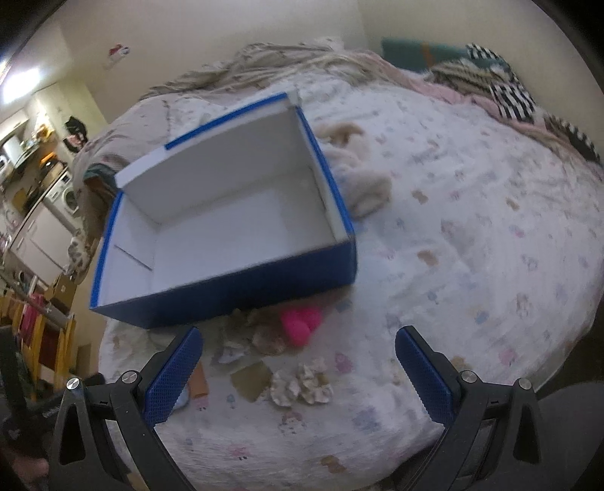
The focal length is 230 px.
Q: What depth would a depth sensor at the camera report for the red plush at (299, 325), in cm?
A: 23.2 cm
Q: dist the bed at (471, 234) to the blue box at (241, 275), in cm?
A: 30.4 cm
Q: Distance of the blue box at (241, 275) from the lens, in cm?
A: 19.1 cm
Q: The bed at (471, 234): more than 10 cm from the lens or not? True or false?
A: true
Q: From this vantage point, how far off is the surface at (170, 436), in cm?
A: 20.1 cm
